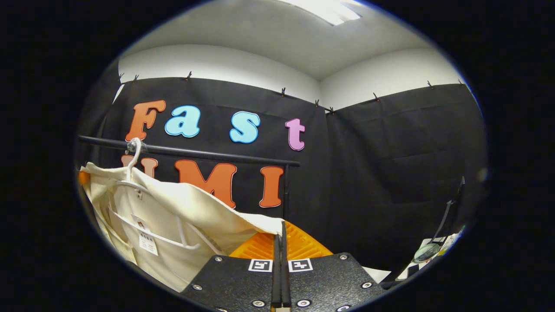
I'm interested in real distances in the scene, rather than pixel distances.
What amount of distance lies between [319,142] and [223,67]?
125.3 cm

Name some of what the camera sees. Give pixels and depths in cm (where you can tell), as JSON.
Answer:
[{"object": "rail", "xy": [208, 154], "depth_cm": 27.3}, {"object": "hanger", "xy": [138, 151]}, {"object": "white sheet", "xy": [377, 273]}, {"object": "garment", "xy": [173, 208], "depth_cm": 12.7}, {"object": "paper tag", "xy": [147, 242]}]

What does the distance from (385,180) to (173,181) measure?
135.6cm

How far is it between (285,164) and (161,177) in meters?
0.702

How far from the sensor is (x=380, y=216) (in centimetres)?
71.3

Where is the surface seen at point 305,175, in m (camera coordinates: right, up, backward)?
(0.199, -0.136, -1.032)

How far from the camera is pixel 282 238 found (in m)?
0.097

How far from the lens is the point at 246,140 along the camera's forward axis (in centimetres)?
85.6

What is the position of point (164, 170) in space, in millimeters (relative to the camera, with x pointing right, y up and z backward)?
(-648, -67, -577)

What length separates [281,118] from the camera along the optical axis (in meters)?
1.032

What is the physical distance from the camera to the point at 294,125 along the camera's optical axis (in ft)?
3.539

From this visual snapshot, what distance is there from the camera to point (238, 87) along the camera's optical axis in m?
0.901

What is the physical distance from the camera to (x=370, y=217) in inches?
30.74

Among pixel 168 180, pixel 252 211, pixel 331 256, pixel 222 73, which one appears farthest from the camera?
pixel 222 73

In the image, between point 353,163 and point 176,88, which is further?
point 353,163

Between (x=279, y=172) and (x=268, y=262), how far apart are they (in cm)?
83.3

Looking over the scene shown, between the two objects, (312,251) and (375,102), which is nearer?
(312,251)

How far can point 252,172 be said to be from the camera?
32.05 inches
